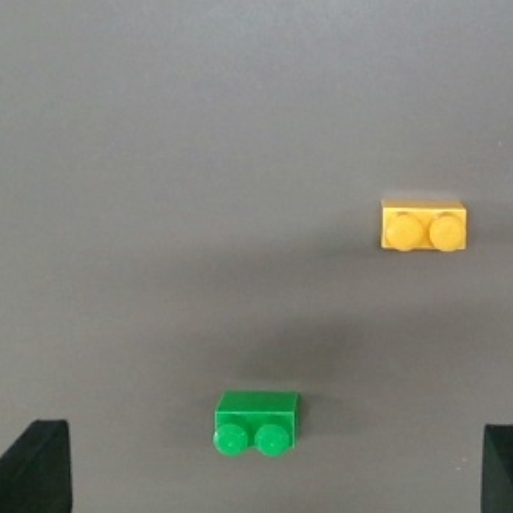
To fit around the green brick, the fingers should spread 0.06 m.
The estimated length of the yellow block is 0.06 m.
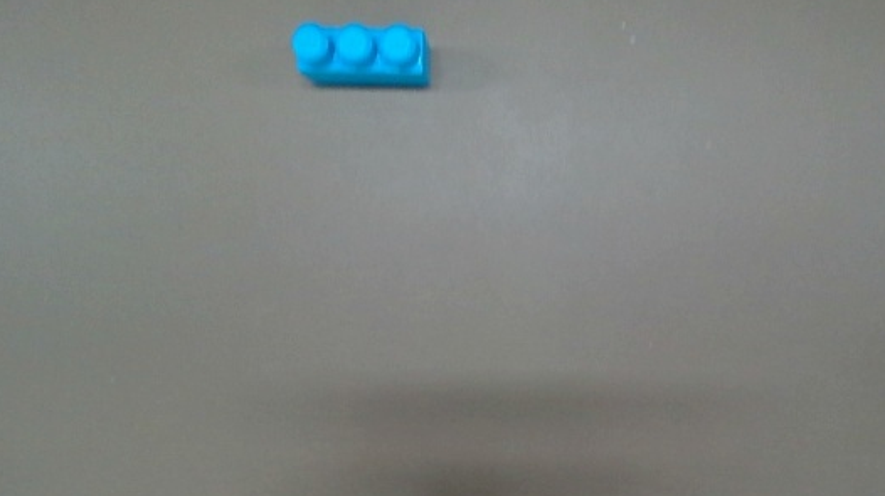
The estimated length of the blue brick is 0.09 m.
